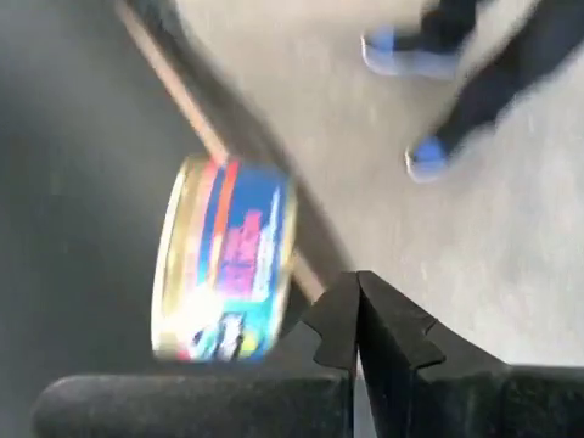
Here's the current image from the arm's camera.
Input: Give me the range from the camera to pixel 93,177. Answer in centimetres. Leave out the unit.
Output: 22.5
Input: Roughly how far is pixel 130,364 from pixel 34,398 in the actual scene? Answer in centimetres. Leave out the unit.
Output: 4.9
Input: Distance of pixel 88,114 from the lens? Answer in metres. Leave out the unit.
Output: 0.230
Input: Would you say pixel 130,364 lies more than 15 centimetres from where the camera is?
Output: yes
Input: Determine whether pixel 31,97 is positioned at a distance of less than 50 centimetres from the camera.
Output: yes
